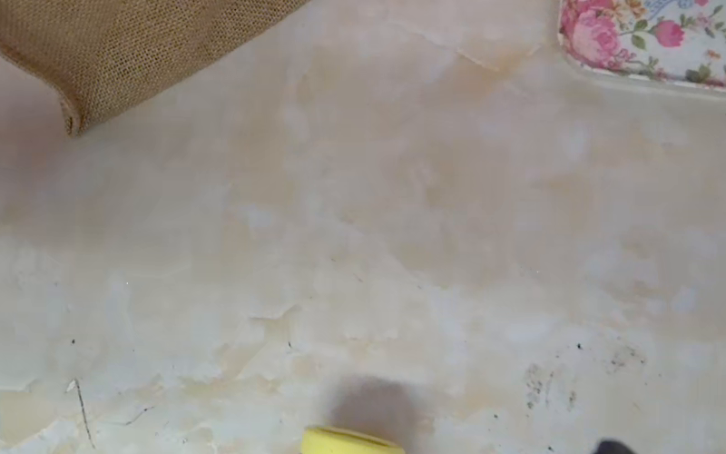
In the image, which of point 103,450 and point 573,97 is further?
point 573,97

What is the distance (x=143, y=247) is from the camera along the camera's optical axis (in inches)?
13.67

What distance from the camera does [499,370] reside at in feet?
1.027

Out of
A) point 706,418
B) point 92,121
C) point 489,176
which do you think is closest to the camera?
point 706,418

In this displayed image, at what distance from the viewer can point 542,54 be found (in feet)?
1.167

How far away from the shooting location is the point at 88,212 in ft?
1.170

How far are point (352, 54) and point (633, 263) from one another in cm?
18.5

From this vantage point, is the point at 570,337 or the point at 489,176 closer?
the point at 570,337

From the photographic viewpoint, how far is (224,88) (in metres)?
0.371

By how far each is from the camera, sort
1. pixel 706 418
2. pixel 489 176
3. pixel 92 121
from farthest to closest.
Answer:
pixel 92 121, pixel 489 176, pixel 706 418

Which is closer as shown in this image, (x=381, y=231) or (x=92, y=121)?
(x=381, y=231)

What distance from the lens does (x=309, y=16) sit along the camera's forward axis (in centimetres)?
37.8

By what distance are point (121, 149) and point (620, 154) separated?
28.7 centimetres

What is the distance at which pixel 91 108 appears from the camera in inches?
14.31

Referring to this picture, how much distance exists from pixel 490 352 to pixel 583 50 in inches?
6.46

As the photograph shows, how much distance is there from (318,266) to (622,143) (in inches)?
6.73

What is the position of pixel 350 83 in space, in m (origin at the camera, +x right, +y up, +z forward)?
(-0.009, 0.082, 0.363)

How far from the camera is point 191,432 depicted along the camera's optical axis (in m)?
0.317

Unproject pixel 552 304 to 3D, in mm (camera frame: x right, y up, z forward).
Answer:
(89, -32, 319)

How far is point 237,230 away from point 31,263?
5.11 inches

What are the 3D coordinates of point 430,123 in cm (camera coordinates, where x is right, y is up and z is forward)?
(3.6, 5.8, 35.1)

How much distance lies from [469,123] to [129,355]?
0.731 ft

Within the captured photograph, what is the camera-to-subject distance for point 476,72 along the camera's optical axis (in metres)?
0.357
